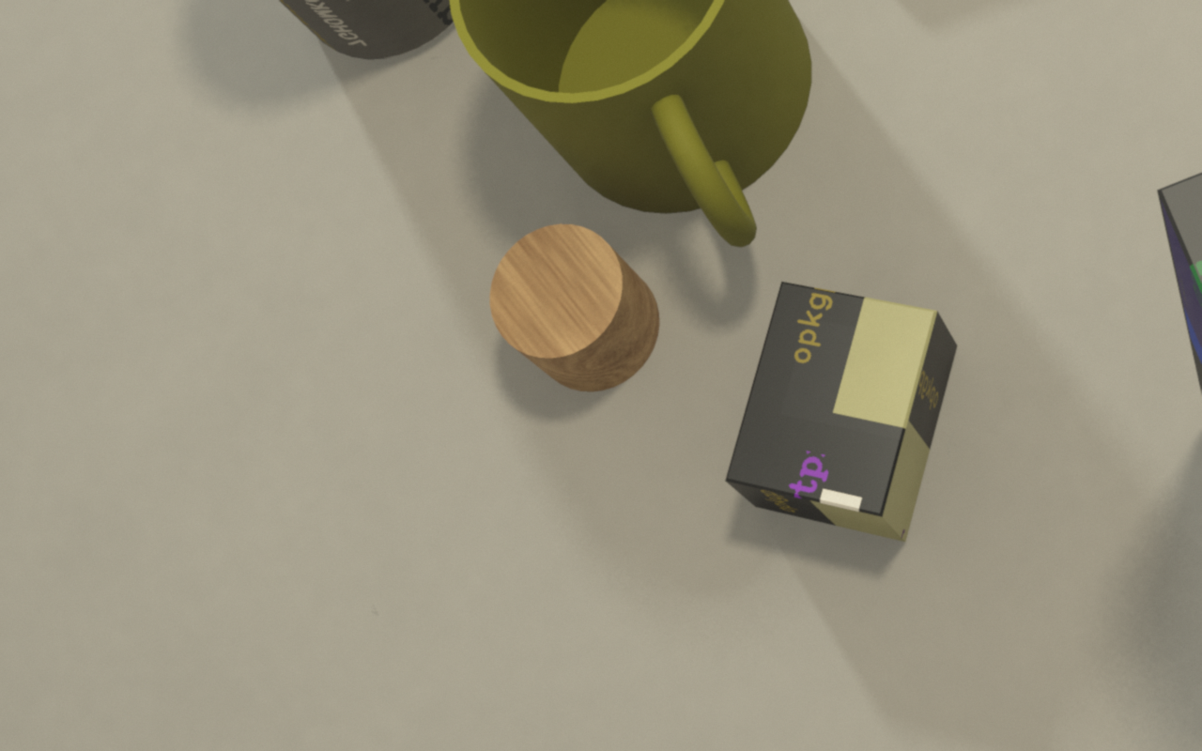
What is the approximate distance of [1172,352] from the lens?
2.008ft

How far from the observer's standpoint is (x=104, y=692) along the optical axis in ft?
2.284

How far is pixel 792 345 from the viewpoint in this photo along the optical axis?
0.612 meters

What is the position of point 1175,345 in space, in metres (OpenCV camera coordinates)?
(0.170, -0.009, 0.612)

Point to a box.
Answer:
[843,410]

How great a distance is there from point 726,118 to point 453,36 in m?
0.137

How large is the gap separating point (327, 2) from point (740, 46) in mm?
153

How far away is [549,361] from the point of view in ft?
2.095

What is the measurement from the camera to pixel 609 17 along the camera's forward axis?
701 mm

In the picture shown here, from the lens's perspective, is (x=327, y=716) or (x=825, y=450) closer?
(x=825, y=450)

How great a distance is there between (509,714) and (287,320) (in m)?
0.162

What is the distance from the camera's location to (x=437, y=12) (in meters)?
0.710

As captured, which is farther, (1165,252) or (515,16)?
(515,16)

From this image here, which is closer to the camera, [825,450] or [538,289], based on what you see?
[825,450]

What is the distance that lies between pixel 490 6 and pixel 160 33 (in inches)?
6.99

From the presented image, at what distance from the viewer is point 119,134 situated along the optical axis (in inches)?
29.86

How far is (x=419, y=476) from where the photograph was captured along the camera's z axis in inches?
26.79

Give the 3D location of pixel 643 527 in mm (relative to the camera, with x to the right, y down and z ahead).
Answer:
(13, 48, 650)
